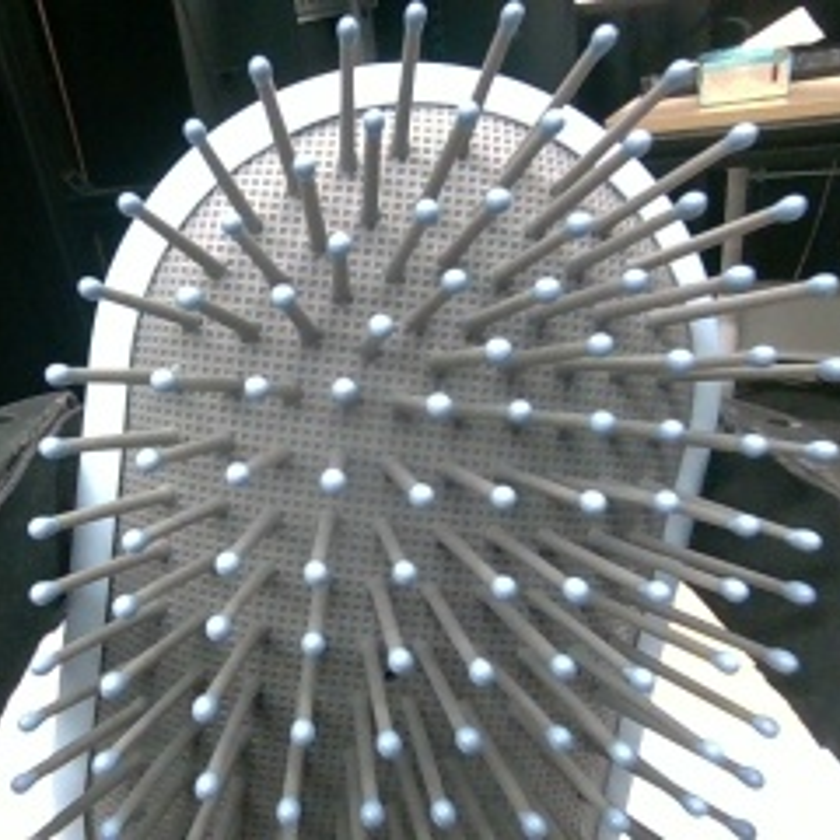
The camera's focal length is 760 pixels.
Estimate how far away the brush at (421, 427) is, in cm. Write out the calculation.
Actual size ~ 8.5 cm
Endpoints: (85, 409), (833, 450)
Size in the image = sqrt((833 - 85)**2 + (450 - 409)**2) = 749 px
Depth = focal length * actual size / size in the image = 760 * 8.5 / 749 = 8.6 cm
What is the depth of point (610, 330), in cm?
8.9
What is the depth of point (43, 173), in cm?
122.4
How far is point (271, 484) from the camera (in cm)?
9.2
